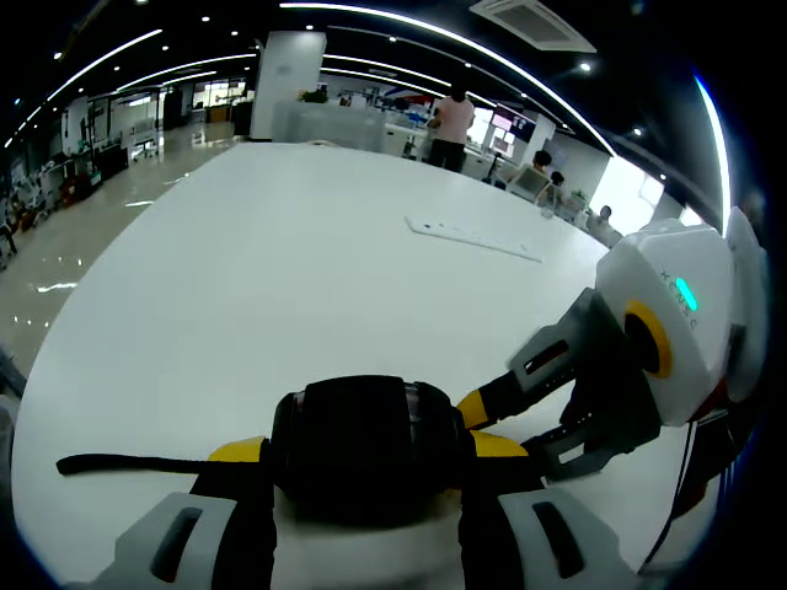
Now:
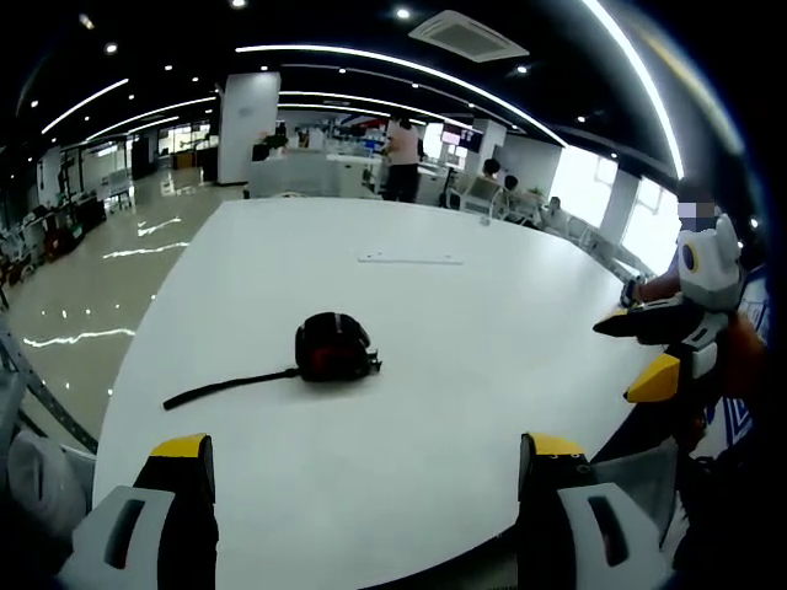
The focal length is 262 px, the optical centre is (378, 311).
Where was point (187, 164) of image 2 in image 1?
[221, 118]
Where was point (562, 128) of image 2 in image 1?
[613, 136]
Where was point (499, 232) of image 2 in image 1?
[567, 230]
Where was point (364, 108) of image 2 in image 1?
[411, 82]
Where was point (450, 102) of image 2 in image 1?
[502, 89]
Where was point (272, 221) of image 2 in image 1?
[291, 166]
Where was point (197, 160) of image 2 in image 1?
[231, 115]
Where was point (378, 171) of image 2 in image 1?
[421, 143]
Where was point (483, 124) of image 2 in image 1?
[534, 117]
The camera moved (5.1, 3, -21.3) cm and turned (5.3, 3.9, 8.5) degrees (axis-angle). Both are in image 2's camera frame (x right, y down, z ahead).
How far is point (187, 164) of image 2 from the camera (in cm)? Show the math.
Match in image 1: (221, 118)
Lens distortion: too large to triangulate
Depth by eye: about 414.3 cm
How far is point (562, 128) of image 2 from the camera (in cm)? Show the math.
Match in image 1: (613, 136)
Lens distortion: too large to triangulate
Depth by eye: about 372.2 cm
